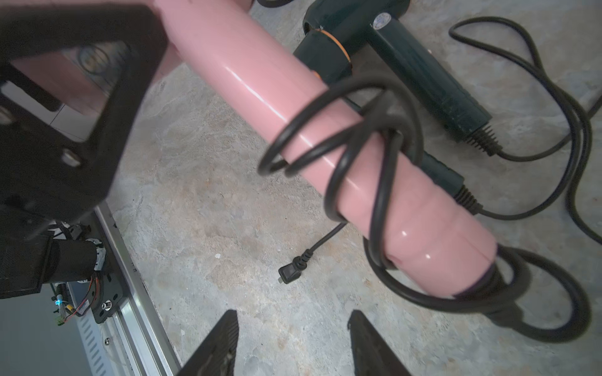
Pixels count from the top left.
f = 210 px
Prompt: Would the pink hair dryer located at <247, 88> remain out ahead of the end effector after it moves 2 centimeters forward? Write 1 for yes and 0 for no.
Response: 1

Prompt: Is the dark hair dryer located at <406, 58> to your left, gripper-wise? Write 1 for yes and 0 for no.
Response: 0

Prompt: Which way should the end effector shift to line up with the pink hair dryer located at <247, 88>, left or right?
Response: Left for the pink hair dryer located at <247, 88>.

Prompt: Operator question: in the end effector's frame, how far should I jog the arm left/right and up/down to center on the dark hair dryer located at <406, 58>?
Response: To center the dark hair dryer located at <406, 58> on the tool axis, the gripper moves 0.126 meters to the right and 0.114 meters up.

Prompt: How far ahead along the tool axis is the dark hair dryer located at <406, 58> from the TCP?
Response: The dark hair dryer located at <406, 58> is 0.215 meters ahead.

